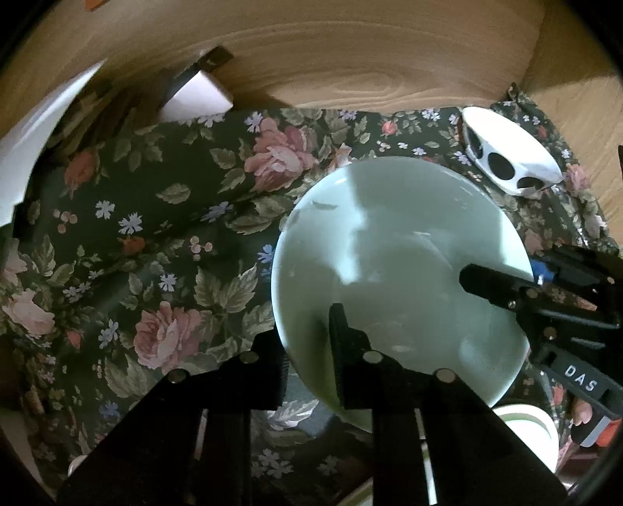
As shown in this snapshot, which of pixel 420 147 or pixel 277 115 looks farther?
pixel 420 147

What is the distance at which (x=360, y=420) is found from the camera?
7.5 cm

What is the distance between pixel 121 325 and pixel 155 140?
0.440 ft

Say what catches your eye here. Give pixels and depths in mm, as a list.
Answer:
- small white box (198, 97): 106 mm
- wooden wall (351, 70): 180 mm
- floral cloth (175, 233): 144 mm
- pale green plate (390, 241): 144 mm

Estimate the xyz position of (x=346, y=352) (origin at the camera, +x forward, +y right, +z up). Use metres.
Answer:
(0.080, 0.012, -0.036)

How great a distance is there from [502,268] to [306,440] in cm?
16.0

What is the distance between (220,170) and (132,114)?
2.66 inches

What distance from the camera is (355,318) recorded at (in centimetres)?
13.1

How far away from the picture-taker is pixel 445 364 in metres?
0.11

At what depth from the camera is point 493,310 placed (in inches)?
4.53

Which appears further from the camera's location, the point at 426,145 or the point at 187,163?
the point at 426,145

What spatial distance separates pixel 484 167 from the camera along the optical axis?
19.3 centimetres

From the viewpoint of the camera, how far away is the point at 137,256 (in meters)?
0.13

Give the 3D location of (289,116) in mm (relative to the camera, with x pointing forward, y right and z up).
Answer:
(153, -16, 96)

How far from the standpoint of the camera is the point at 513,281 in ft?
0.31

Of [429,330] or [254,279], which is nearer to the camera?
[429,330]

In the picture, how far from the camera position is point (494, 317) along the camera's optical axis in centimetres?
11.2

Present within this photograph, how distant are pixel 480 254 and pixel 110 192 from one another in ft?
0.71
